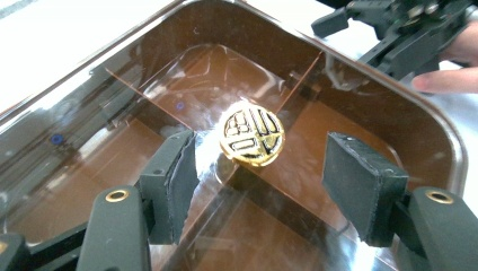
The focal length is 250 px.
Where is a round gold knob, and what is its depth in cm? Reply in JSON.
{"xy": [251, 134], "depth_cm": 12.3}
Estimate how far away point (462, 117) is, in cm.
27.6
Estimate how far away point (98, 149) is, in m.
0.199
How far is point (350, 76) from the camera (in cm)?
21.3
